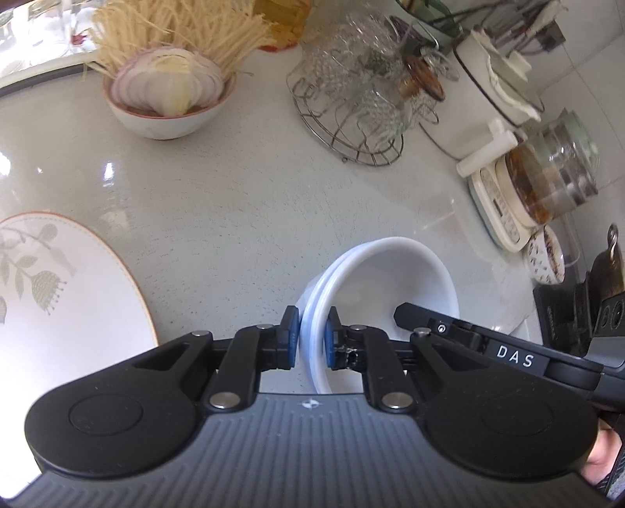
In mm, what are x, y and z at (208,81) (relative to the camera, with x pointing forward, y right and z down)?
(178, -75, -119)

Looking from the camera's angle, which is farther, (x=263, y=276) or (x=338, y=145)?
(x=338, y=145)

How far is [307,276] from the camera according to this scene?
0.267 metres

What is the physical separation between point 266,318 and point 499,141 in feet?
1.272

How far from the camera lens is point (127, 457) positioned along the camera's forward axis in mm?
35

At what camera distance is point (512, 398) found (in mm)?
51

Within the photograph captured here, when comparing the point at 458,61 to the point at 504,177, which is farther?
the point at 504,177

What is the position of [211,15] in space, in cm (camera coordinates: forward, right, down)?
(18.7, -8.9, -20.3)

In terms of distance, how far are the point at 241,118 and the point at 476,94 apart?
334 millimetres

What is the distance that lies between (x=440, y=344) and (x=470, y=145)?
1.430 ft

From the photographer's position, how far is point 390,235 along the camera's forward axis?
32.8 cm

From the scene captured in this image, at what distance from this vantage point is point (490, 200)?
1.340 feet

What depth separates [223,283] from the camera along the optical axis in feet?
0.758

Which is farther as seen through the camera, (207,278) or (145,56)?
(207,278)

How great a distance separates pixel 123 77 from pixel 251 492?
0.745 feet

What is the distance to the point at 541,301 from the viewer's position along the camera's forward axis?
1.499 ft

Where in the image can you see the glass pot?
(555, 172)

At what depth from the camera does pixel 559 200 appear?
366mm

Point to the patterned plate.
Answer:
(59, 281)
